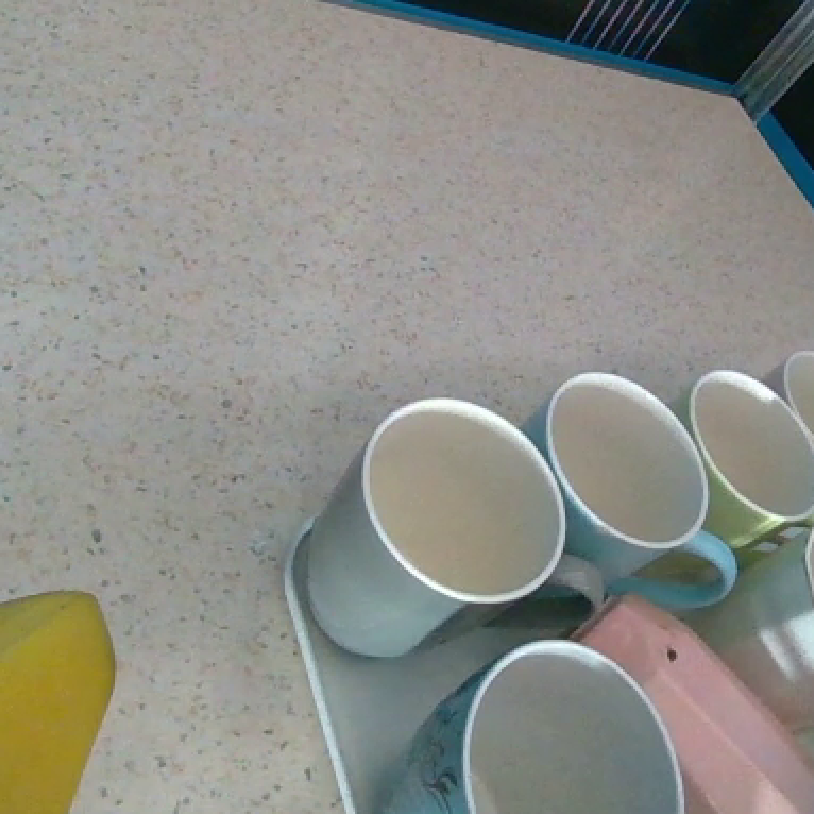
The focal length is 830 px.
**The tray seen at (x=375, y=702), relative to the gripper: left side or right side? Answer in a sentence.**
For alignment with the tray seen at (x=375, y=702), the direction of travel is left.

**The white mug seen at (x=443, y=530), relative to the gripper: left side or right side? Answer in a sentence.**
For alignment with the white mug seen at (x=443, y=530), the direction of travel is left.

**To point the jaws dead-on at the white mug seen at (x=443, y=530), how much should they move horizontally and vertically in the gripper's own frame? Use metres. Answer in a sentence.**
The alignment correction needed for the white mug seen at (x=443, y=530) in the gripper's frame is 0.030m to the left and 0.146m down.

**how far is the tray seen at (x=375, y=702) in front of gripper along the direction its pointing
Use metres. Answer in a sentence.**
The gripper's remaining advance to be level with the tray seen at (x=375, y=702) is 0.166m.

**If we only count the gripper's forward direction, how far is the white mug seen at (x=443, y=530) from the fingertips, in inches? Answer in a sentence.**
In the gripper's forward direction, the gap from the tips to the white mug seen at (x=443, y=530) measures 7.6in.

